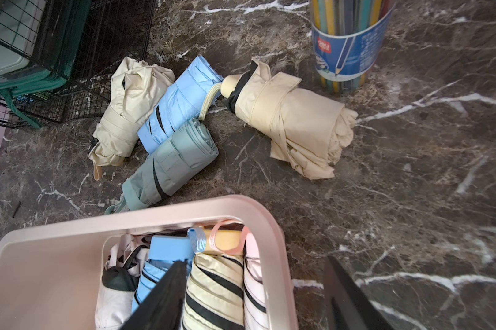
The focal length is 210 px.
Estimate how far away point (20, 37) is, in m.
0.236
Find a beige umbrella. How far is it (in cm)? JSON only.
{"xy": [307, 123], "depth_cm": 20.7}
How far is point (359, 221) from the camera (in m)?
0.226
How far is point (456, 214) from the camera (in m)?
0.199
